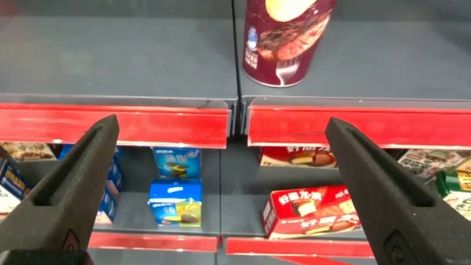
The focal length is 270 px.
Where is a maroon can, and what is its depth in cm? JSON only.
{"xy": [284, 30], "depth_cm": 20.6}
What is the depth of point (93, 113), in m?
0.249
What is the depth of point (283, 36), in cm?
21.1
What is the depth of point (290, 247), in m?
0.551
